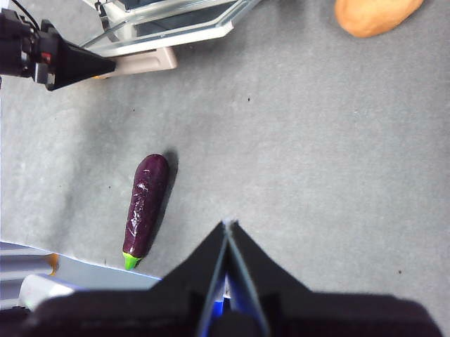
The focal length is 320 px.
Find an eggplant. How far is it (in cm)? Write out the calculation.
Position in the image: (146, 204)
Endpoints: (135, 267), (156, 154)
Size in the image = √((156 − 135)² + (267 − 154)²) = 115 px
Physical size ≈ 17.0 cm
Distance = focal length × physical size ÷ size in the image = 320 × 17.0 ÷ 115 = 47.3 cm
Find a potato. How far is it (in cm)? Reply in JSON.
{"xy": [373, 13], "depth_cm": 32.5}
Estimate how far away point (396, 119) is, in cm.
33.8
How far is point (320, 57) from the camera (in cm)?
39.3
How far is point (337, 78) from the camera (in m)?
0.378
